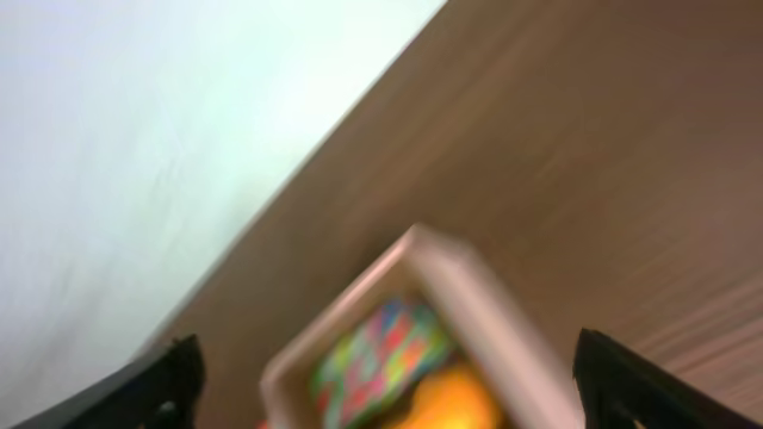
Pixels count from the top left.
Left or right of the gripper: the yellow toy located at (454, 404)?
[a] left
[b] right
[b] right
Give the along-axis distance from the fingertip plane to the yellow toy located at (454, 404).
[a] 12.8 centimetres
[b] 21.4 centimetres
[a] 12.8 centimetres
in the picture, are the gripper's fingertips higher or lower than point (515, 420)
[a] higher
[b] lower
[a] higher
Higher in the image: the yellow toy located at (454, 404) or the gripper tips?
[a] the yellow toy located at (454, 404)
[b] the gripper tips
[b] the gripper tips
